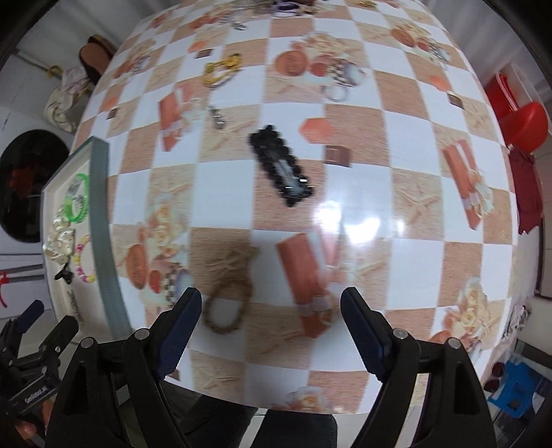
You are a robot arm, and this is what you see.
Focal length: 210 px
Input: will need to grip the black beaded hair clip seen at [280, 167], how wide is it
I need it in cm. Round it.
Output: I'd say 3 centimetres.
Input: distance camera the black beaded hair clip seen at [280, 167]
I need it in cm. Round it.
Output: 18 centimetres.
